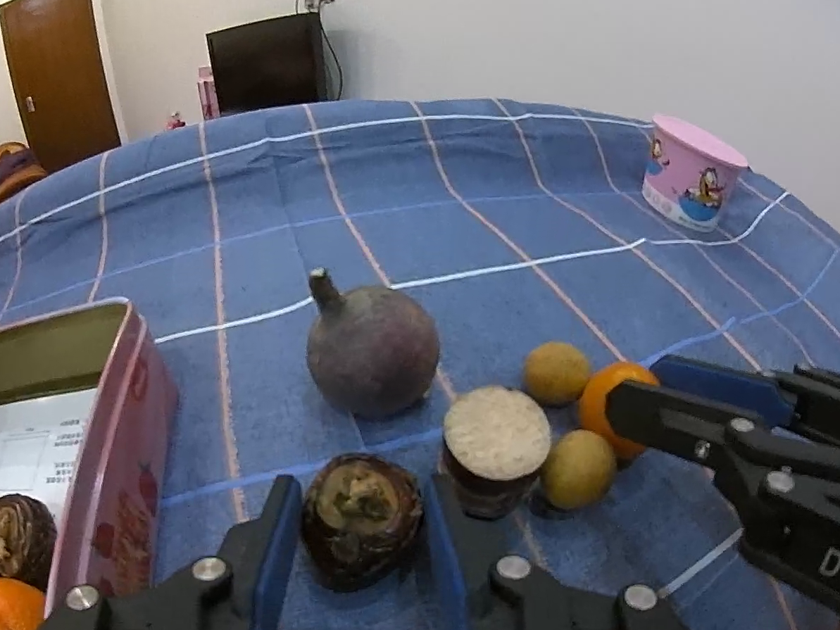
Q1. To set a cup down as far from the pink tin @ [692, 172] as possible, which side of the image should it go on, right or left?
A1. left

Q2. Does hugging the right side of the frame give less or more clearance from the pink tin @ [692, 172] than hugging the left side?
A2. less

